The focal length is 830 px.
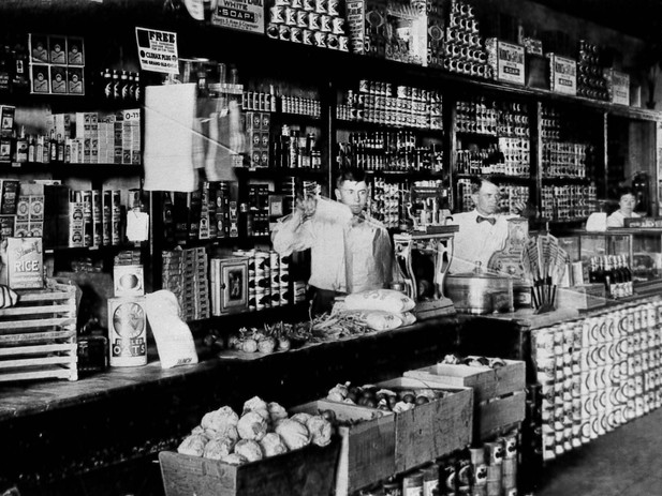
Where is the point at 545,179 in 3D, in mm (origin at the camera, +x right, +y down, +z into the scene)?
(2182, -699, 8566)

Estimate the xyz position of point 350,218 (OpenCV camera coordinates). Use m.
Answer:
(0.11, -0.17, 4.73)

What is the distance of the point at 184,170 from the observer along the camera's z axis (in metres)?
4.13

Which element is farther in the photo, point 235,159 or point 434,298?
point 235,159

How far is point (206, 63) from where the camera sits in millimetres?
4672

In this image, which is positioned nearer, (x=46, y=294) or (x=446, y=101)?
(x=46, y=294)

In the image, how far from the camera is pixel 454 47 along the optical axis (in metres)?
6.91

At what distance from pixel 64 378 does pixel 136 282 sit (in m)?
0.47

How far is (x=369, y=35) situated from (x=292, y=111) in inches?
33.7

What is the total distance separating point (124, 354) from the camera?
9.57ft

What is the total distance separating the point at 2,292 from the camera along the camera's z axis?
2480 millimetres

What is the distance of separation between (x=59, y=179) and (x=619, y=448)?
3.57 meters

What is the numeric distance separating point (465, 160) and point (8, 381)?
5425 mm

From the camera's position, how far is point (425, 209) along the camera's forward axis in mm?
6851

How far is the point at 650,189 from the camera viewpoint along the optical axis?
8.90 m

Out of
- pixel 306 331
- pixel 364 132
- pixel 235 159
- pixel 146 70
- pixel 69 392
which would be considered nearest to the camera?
pixel 69 392

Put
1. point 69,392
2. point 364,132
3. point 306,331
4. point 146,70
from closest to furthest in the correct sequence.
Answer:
point 69,392
point 306,331
point 146,70
point 364,132

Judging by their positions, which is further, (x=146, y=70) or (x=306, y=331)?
(x=146, y=70)

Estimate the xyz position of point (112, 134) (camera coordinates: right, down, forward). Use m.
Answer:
(-1.20, -0.62, 4.51)

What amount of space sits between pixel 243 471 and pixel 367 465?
630 mm

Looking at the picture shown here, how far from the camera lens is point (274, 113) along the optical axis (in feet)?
18.6

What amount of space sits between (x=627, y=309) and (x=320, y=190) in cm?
214

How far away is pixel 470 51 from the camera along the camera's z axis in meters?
7.10
